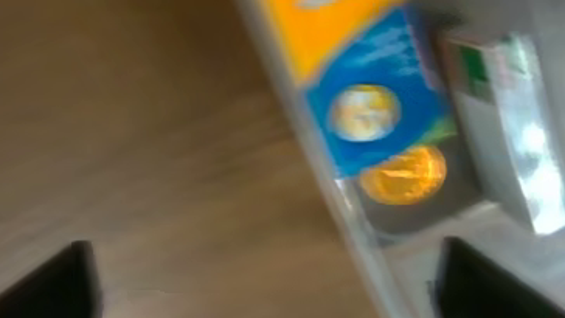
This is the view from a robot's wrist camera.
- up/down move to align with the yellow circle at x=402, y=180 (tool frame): down by 0.093 m
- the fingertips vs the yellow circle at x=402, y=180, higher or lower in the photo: lower
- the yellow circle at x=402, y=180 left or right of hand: right
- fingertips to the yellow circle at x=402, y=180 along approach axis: 0.152 m
